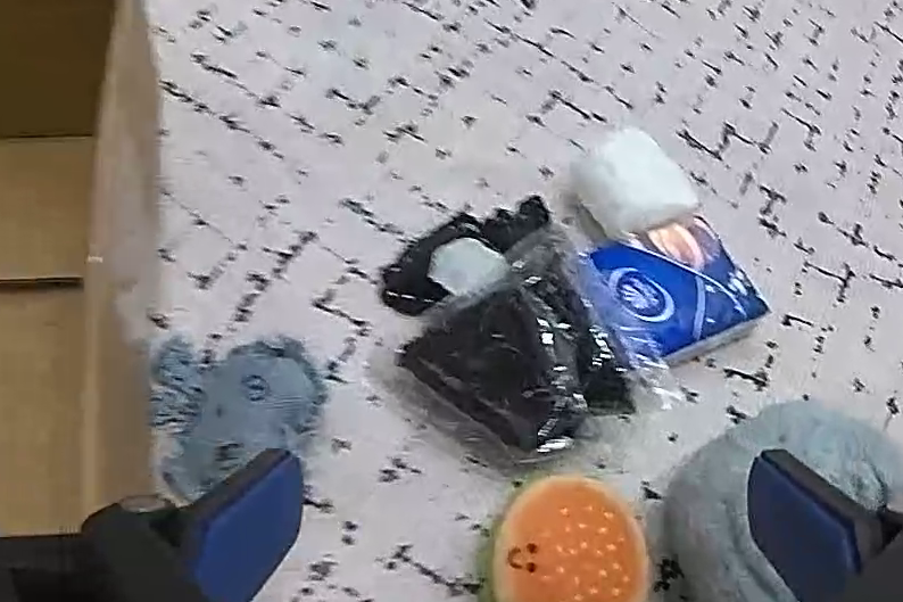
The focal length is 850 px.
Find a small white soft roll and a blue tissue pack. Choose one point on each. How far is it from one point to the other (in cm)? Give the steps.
Small white soft roll: pixel (629, 182), depth ≈ 32.9 cm
Blue tissue pack: pixel (680, 285), depth ≈ 31.2 cm
Offset in the image plane ≈ 4.3 cm
Depth offset = 32.9 − 31.2 = 1.7 cm
Total distance = √(offset in the image plane² + depth offset²) = √(4.3² + 1.7²) = 4.6 cm
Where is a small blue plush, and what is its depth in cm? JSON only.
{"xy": [243, 403], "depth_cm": 25.3}
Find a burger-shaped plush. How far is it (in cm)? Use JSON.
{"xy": [566, 583], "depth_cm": 23.0}
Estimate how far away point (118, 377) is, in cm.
19.6
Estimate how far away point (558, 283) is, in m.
0.29
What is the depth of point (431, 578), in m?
0.25
